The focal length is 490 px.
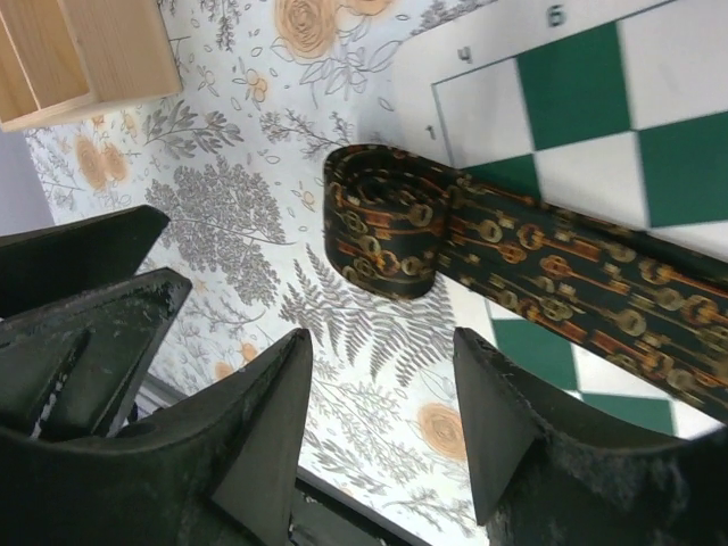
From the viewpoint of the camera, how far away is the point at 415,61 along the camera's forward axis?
0.211 m

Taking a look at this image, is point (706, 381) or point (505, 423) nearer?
point (505, 423)

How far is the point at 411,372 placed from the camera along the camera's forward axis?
0.943 feet

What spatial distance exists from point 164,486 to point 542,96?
0.182 metres

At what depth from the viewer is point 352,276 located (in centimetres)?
22.1

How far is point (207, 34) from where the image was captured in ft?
0.922

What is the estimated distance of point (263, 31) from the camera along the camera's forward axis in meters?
0.256

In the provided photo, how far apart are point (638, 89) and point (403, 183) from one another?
9.6 centimetres

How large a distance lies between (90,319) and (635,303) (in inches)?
7.69

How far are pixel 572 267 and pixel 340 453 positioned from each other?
0.803 ft

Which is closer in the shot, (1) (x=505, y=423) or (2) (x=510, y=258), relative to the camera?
(1) (x=505, y=423)

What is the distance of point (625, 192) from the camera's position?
179 millimetres

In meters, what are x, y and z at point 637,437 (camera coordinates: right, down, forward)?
(0.038, 0.023, 0.066)

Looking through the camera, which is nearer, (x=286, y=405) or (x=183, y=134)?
(x=286, y=405)

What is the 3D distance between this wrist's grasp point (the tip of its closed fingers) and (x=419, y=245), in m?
0.061

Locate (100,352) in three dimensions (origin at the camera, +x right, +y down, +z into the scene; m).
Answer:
(-0.090, 0.027, 0.170)

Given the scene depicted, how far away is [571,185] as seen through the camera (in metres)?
0.190

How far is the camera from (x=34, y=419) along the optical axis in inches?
6.52

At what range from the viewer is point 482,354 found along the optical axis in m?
0.114

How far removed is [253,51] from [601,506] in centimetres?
27.2

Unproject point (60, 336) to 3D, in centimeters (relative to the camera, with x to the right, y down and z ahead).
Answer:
(-9.8, 2.0, 16.2)

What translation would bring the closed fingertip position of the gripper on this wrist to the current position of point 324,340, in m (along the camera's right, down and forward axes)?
(-0.031, 0.025, 0.178)

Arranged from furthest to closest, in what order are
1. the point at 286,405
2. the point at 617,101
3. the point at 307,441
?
the point at 307,441 → the point at 617,101 → the point at 286,405

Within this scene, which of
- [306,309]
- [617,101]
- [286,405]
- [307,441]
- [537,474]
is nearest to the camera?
[537,474]

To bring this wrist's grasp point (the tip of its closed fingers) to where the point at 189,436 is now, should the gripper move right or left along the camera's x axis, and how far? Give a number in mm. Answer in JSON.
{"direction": "left", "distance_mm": 30}

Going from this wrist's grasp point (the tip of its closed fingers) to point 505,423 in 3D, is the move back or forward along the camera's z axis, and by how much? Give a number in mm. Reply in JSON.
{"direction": "back", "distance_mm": 67}

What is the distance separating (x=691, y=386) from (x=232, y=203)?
272 mm
